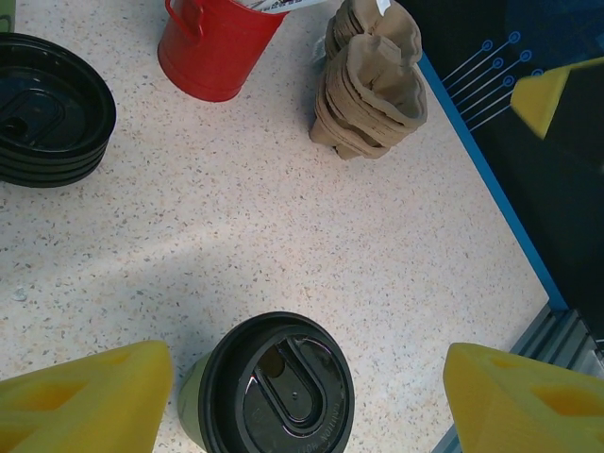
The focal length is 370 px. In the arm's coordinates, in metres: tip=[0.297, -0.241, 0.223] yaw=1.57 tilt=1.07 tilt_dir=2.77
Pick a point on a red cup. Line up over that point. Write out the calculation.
Red cup: at (214, 40)
Going straight down, the gripper lands at: (141, 394)
Offset right in the picture ≈ -0.012 m (as if seen from straight overhead; perspective puts the point's pixel right of the landing spot)
Offset up in the picture ≈ 0.268 m
Picture right, in the arm's axes = (cos(yaw), sin(yaw)) = (cos(1.57), sin(1.57)) = (0.001, 1.000)
Picture up, in the arm's axes = (-sin(yaw), cos(yaw)) = (-1.000, 0.001)
Move = offset right × picture right + offset up × picture up = -0.012 × (0.001, 1.000) + 0.268 × (-1.000, 0.001) = (-0.268, -0.012) m
Target = tip + move = (0.297, -0.241) + (-0.268, -0.012) = (0.029, -0.253) m
Distance to move = √((-0.268)² + (-0.012)²) = 0.268 m
Lined up before moving (within 0.02 m)? 0.268 ≥ 0.02, so no
